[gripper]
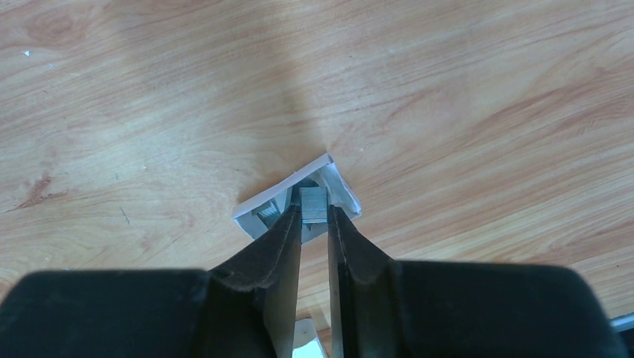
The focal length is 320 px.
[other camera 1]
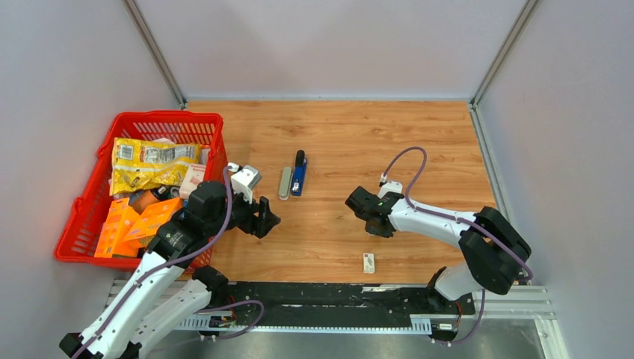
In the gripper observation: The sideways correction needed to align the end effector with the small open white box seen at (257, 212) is 0.022m left.
